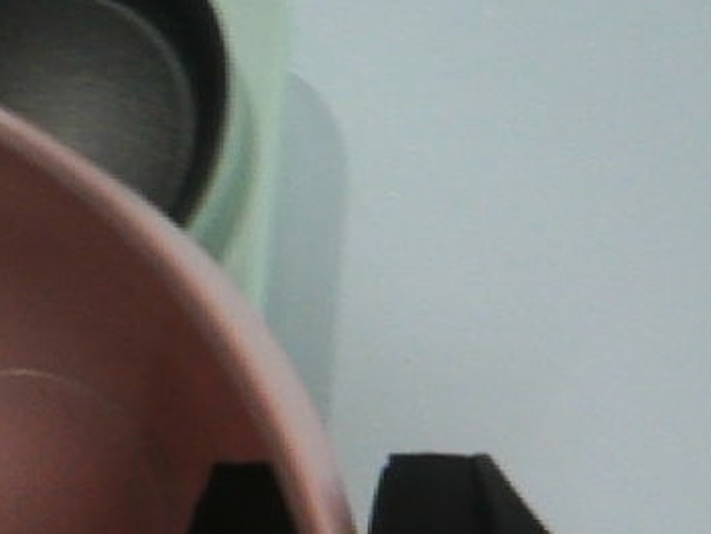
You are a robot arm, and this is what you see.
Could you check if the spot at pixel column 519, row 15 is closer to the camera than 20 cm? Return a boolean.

false

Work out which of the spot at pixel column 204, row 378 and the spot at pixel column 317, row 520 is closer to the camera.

spot at pixel column 317, row 520

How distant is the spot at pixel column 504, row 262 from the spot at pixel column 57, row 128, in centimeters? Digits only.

16.2

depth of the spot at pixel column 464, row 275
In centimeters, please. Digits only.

35.8

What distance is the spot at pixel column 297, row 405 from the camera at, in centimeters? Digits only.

10.3

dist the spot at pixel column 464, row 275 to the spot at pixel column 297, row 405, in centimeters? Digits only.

25.9

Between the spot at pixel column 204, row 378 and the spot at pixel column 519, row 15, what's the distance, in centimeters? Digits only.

30.8

